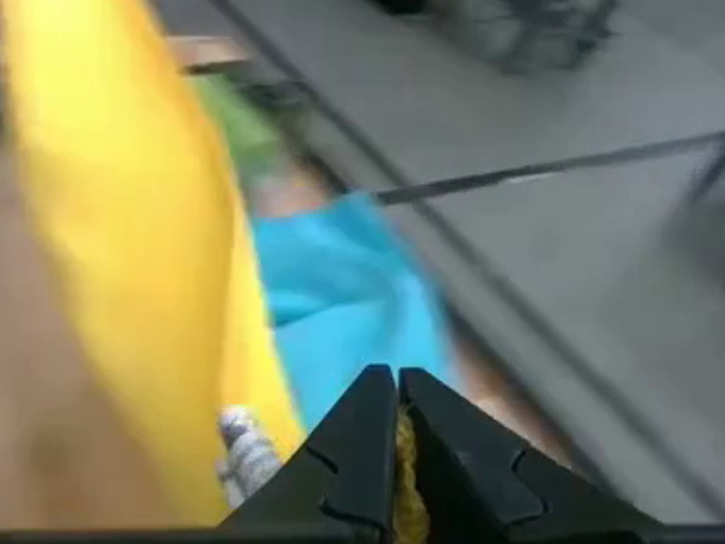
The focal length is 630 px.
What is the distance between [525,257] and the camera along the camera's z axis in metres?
2.302

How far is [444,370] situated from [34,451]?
309 mm

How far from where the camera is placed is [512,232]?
7.864 ft

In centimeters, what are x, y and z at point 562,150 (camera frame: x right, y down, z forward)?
(94.1, -57.1, 300.6)

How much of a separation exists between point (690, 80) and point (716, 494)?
330.2cm

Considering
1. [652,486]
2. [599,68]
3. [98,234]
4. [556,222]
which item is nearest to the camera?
[98,234]

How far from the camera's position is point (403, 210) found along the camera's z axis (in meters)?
2.307

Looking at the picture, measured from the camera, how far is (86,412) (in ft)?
1.394

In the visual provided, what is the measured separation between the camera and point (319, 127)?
2.591 meters

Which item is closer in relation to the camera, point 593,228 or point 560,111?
point 593,228

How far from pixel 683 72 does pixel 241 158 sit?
4.447 m

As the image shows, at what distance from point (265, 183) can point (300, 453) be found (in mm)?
617

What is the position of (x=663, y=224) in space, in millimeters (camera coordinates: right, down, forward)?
(1296, -205, 2745)

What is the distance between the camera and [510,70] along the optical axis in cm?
358.7

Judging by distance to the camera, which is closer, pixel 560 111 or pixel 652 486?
pixel 652 486

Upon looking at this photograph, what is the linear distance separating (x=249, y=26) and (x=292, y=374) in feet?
9.960

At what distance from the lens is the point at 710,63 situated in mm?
4491

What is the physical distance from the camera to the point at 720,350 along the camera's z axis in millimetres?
2204

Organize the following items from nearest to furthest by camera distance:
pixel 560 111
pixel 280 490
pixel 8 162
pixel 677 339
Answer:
1. pixel 280 490
2. pixel 8 162
3. pixel 677 339
4. pixel 560 111

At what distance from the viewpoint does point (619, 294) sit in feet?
7.500

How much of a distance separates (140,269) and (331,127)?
8.270 feet

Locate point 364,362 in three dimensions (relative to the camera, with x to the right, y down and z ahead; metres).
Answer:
(0.001, 0.072, 0.505)

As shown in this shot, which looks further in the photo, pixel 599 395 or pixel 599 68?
pixel 599 68
